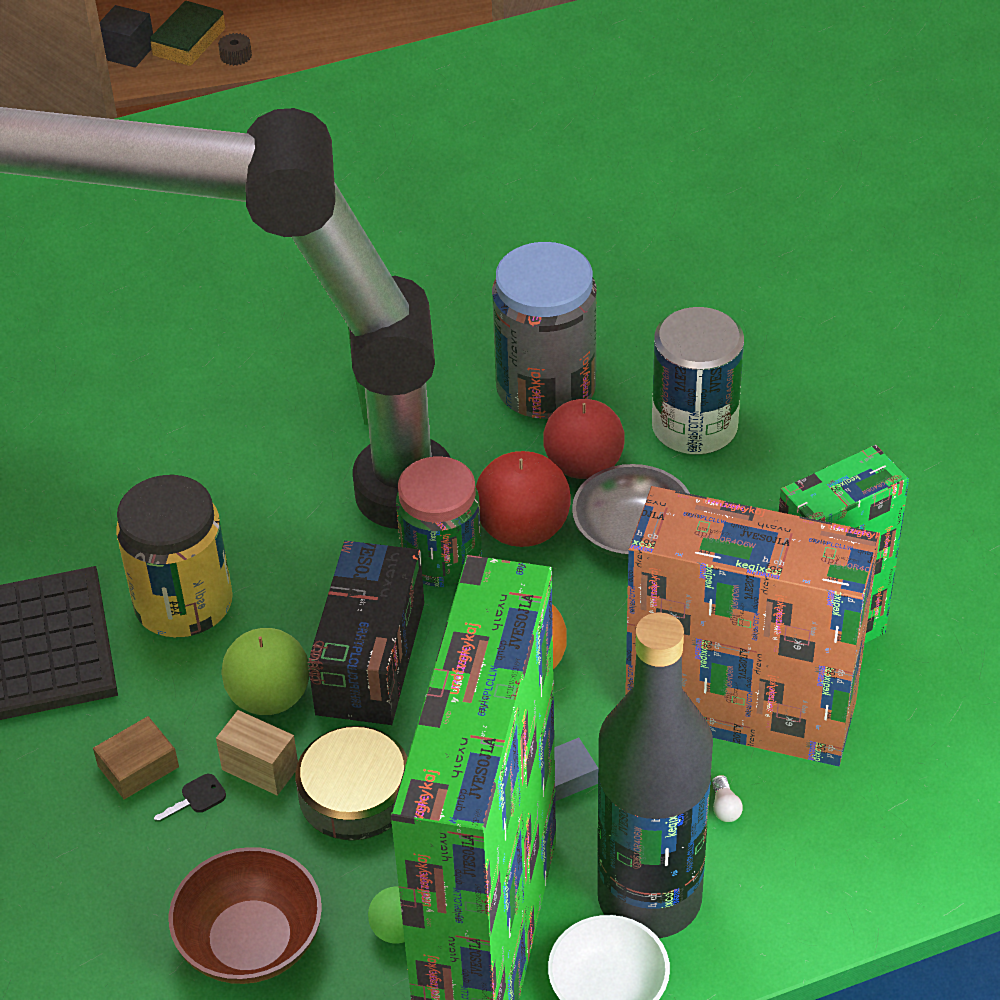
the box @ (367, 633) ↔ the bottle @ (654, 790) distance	33 cm
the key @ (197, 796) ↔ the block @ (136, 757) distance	5 cm
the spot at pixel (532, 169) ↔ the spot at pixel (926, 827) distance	82 cm
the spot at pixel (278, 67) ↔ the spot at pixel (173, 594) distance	155 cm
